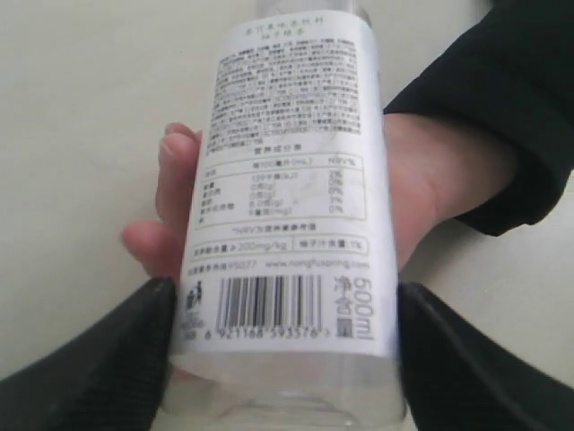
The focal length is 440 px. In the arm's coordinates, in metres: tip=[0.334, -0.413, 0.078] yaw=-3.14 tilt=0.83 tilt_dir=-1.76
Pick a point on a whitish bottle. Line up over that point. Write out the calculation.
Whitish bottle: at (296, 180)
Where the gripper would land: (291, 313)
Error right in the picture ≈ -0.005 m
Error up in the picture ≈ 0.027 m
Picture right, in the arm's axes = (cos(yaw), sin(yaw)) = (cos(-3.14), sin(-3.14)) = (-1.000, -0.002)
Picture up, in the arm's axes = (-sin(yaw), cos(yaw)) = (0.002, -1.000)
Move = error right × picture right + error up × picture up = -0.005 × (-1.000, -0.002) + 0.027 × (0.002, -1.000) = (0.005, -0.027) m
New position = tip + move = (0.334, -0.413) + (0.005, -0.027) = (0.339, -0.440) m
Distance to move = √(0.005² + (-0.027)²) = 0.027 m
Lined up to begin with (within 0.02 m)? 0.027 ≥ 0.02, so no
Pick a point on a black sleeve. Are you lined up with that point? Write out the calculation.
Black sleeve: at (484, 108)
Where the gripper would land: (291, 313)
Error right in the picture ≈ 0.087 m
Error up in the picture ≈ 0.093 m
Picture right, in the arm's axes = (cos(yaw), sin(yaw)) = (cos(-3.14), sin(-3.14)) = (-1.000, -0.002)
Picture up, in the arm's axes = (-sin(yaw), cos(yaw)) = (0.002, -1.000)
Move = error right × picture right + error up × picture up = 0.087 × (-1.000, -0.002) + 0.093 × (0.002, -1.000) = (-0.087, -0.093) m
New position = tip + move = (0.334, -0.413) + (-0.087, -0.093) = (0.247, -0.506) m
Distance to move = √((-0.087)² + (-0.093)²) = 0.127 m
Lined up (within 0.02 m)? 0.127 ≥ 0.02, so no
